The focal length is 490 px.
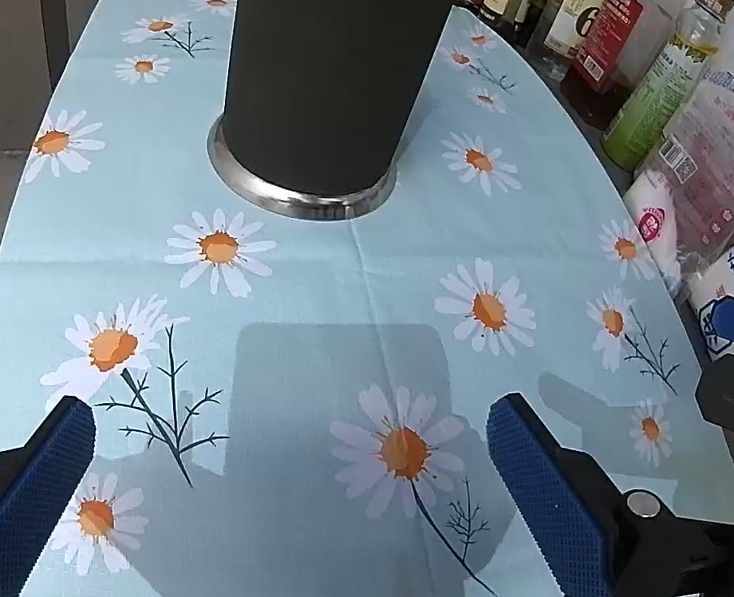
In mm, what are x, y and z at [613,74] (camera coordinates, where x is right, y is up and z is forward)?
(258, 217, 419)

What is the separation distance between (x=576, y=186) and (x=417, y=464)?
27.3cm

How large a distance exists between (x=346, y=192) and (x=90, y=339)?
159 millimetres

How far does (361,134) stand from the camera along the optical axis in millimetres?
244

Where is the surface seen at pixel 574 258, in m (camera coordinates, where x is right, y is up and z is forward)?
(0.146, 0.026, 0.323)

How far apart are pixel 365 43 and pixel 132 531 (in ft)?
0.733

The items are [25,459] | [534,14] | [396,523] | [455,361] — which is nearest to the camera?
[25,459]

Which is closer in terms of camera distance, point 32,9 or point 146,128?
point 146,128

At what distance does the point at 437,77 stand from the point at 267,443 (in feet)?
1.172

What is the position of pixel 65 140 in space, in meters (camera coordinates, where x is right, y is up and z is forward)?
(-0.185, 0.097, 0.252)

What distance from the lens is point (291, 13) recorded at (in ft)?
0.607

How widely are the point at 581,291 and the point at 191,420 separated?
0.248 m

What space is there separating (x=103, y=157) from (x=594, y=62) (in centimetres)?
46.7

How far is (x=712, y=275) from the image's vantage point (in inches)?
12.24

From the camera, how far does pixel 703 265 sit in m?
0.316

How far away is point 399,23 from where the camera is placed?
191mm

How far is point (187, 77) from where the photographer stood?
0.317 m

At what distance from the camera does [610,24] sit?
0.400m

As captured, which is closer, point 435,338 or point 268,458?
point 268,458

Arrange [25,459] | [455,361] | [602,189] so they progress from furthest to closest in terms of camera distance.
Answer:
[602,189] > [455,361] > [25,459]

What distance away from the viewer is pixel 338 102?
221 millimetres

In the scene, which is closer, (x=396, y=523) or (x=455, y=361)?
(x=396, y=523)

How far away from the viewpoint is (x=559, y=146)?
1.300ft
